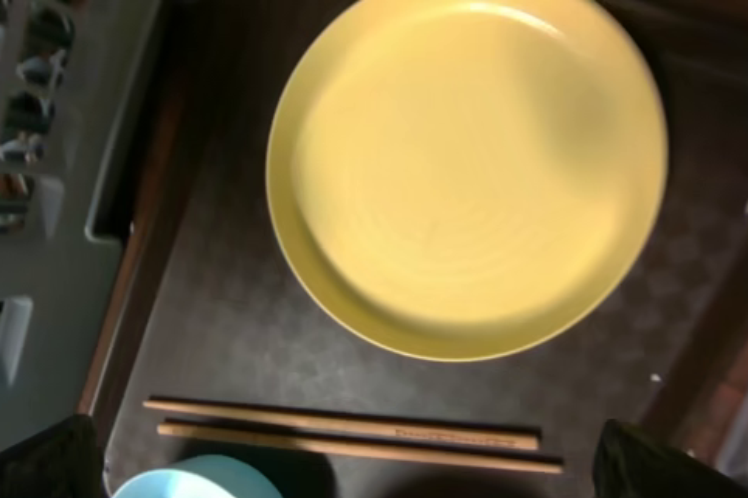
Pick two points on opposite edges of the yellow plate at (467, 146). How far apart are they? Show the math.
Actual span ≈ 18.6 cm
Edge pixels: (267, 180), (663, 180)
Apparent span = 663 − 267 = 396 px
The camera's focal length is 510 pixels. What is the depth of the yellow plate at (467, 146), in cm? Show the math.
Depth = focal length × actual span / apparent span = 510 × 18.6 / 396 = 24.0 cm
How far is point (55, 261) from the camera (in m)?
0.28
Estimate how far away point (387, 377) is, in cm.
27.9
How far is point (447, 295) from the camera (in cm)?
26.2
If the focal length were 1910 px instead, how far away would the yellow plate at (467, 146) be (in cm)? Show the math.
Depth = focal length × actual span / apparent span = 1910 × 18.6 / 396 = 89.7 cm
